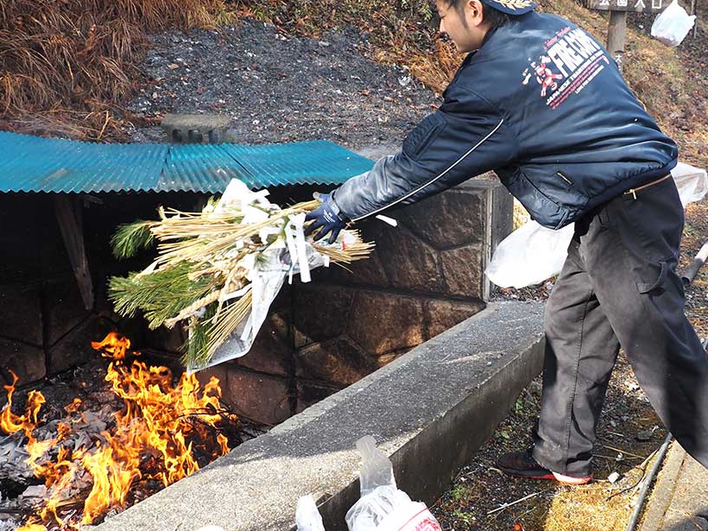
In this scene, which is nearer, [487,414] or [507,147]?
[507,147]

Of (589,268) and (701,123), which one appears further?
(701,123)

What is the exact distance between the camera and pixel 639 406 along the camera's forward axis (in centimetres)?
404

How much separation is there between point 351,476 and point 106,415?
2.41m

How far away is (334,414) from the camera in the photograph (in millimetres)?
3089

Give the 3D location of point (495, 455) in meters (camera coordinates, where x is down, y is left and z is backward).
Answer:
(0.84, -0.62, -3.52)

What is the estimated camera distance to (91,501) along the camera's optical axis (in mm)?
3595

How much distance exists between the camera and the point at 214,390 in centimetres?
492

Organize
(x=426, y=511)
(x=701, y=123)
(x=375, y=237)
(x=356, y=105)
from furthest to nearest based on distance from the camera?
(x=701, y=123) > (x=356, y=105) > (x=375, y=237) > (x=426, y=511)

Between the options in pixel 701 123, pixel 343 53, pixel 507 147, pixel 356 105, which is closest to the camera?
pixel 507 147

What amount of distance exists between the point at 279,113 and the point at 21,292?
8.96ft

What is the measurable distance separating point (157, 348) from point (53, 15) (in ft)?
10.9

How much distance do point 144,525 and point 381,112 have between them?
5247 millimetres

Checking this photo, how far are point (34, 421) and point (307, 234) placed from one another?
233 cm

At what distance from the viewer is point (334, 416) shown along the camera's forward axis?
3.06m

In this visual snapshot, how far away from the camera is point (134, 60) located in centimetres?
686

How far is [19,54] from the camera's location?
19.9 ft

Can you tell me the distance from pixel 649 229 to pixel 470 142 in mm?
697

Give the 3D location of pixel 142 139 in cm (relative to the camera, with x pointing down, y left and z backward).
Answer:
(-89, 149, -556)

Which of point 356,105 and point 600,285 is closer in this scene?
point 600,285

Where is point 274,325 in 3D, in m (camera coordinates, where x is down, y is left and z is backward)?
(0.36, 0.47, -4.65)

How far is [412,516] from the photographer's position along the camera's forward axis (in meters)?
2.02

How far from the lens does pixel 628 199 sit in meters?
2.73
